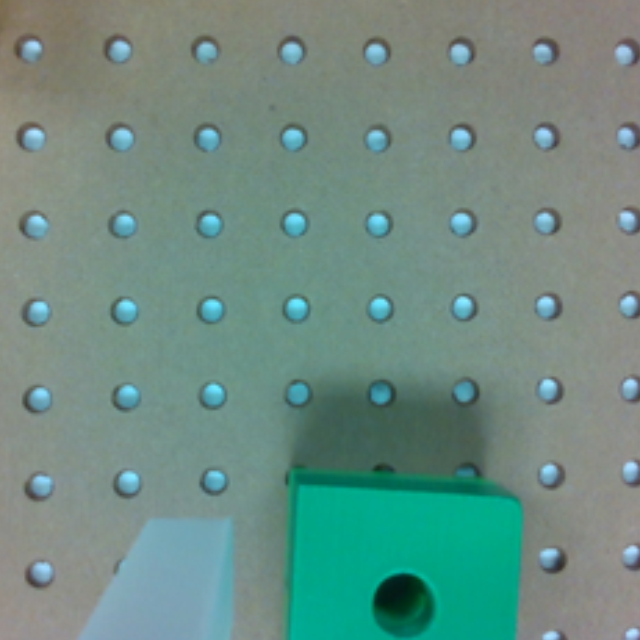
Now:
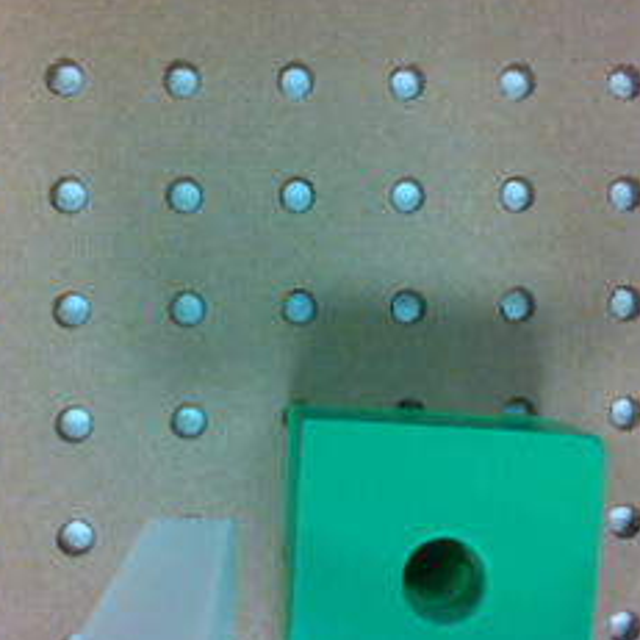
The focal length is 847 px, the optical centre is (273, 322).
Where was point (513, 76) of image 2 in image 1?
[460, 216]
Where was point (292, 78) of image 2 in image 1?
[293, 220]
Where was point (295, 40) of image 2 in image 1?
[294, 193]
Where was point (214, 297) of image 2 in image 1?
[233, 386]
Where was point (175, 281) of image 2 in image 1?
[204, 374]
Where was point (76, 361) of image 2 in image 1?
[129, 436]
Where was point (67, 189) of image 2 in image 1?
[123, 305]
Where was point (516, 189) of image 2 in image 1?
[464, 303]
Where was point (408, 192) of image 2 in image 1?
[381, 305]
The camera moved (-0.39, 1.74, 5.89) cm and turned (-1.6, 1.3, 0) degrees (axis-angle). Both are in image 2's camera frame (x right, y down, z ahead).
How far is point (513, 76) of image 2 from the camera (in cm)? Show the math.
Same point in image 1: (460, 216)
Lens distortion: small
Corrected for the turn = (460, 216) rotated by (1.6, -1.3, 0) degrees = (441, 192)
Parallax in y = 192 - 76 = 116 px
Pixels from centre = 192 - 322 = -130 px
Depth = (focal length * move down - pixels from centre * move ahead) / parallax = (847 * 1.74 - (-130) * 5.89) / 116 = (1473.78 - (-765.7)) / 116 = 2239.48 / 116 = 19.3 cm
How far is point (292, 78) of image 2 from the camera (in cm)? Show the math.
Same point in image 1: (293, 220)
Lens distortion: small
Corrected for the turn = (293, 220) rotated by (1.6, -1.3, 0) degrees = (274, 196)
Parallax in y = 196 - 78 = 118 px
Pixels from centre = 196 - 322 = -126 px
Depth = (focal length * move down - pixels from centre * move ahead) / parallax = (847 * 1.74 - (-126) * 5.89) / 118 = (1473.78 - (-742.14)) / 118 = 2215.92 / 118 = 18.8 cm
